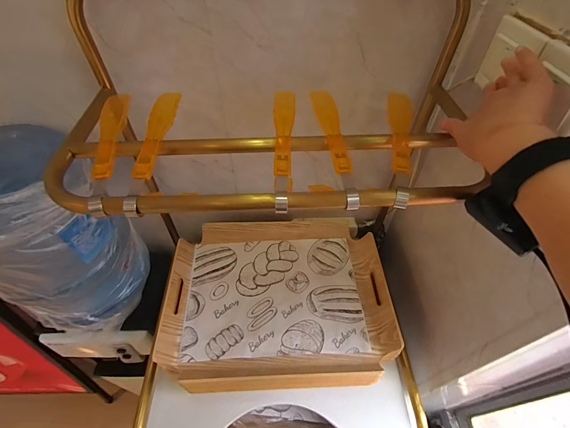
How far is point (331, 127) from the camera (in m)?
0.373
